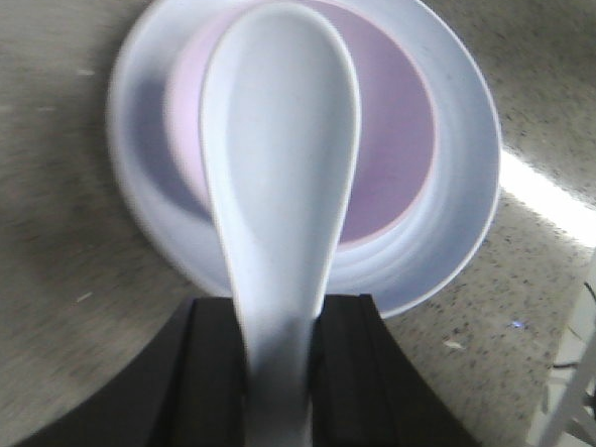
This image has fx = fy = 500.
distance from camera to the spot at pixel x=117, y=348 (metres) ... 0.242
depth order the spot at pixel x=568, y=160 vs the spot at pixel x=305, y=56 - farther ... spot at pixel x=568, y=160
estimated depth of the spot at pixel x=387, y=280 (metres) ... 0.270
camera range to the spot at pixel x=477, y=349 (metres) ... 0.295
the spot at pixel x=452, y=412 range from camera (metres) ... 0.281
measured depth of the spot at pixel x=394, y=30 (metres) ... 0.318
the spot at pixel x=387, y=280 to the spot at pixel x=452, y=412 dist (metres) ... 0.082
3D distance between the spot at pixel x=568, y=160 and the spot at pixel x=394, y=30 (metres) ... 0.152
